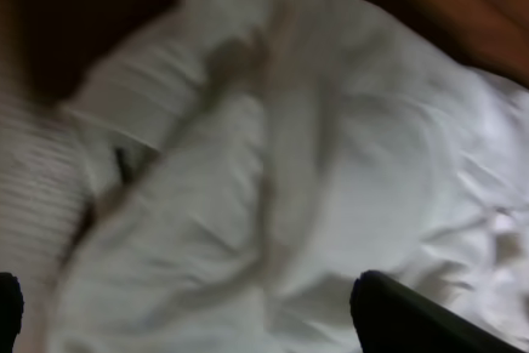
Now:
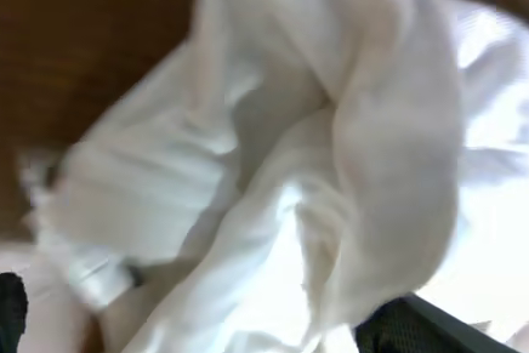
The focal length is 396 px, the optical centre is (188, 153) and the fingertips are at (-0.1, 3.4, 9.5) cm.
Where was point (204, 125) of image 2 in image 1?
[182, 53]
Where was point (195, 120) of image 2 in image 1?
[177, 48]
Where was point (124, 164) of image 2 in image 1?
[131, 74]
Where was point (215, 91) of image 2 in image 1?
[193, 34]
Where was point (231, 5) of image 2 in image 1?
out of view
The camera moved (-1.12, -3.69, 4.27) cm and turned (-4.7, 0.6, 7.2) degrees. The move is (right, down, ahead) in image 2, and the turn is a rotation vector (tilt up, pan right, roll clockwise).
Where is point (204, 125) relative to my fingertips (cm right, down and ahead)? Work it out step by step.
In image 1: (182, 53)
Lens distortion: small
Corrected for the turn = (182, 53) rotated by (4.7, -0.6, -7.2) degrees = (163, 20)
Shift in y = 20 - 125 = -105 px
Pixels from centre = 20 - 153 = -133 px
Depth = (focal length * move down - pixels from centre * move ahead) / shift = (396 * (-3.69) - (-133) * 4.27) / (-105) = (-1461.24 - (-567.91)) / (-105) = -893.33 / (-105) = 8.5 cm
Right of the camera = (x - centre x) * depth / focal length = (204 - 188) * 8.5 / 396 = 0.3 cm
Down from the camera = (y - centre y) * depth / focal length = (125 - 153) * 8.5 / 396 = -0.6 cm
Offset = (right, down, depth) - fingertips = (0.3, -0.6, 8.5) - (-0.1, 3.4, 9.5) = (0.4, -4.0, -1.0) cm
Between the fingers? no
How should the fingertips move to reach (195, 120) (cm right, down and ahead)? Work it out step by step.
In image 1: (177, 48)
Lens distortion: small
Corrected for the turn = (177, 48) rotated by (4.7, -0.6, -7.2) degrees = (157, 15)
Shift in y = 15 - 120 = -105 px
Pixels from centre = 15 - 153 = -138 px
Depth = (focal length * move down - pixels from centre * move ahead) / shift = (396 * (-3.69) - (-138) * 4.27) / (-105) = (-1461.24 - (-589.26)) / (-105) = -871.98 / (-105) = 8.3 cm
Right of the camera = (x - centre x) * depth / focal length = (195 - 188) * 8.3 / 396 = 0.1 cm
Down from the camera = (y - centre y) * depth / focal length = (120 - 153) * 8.3 / 396 = -0.7 cm
Offset = (right, down, depth) - fingertips = (0.1, -0.7, 8.3) - (-0.1, 3.4, 9.5) = (0.2, -4.1, -1.2) cm
Between the fingers? no
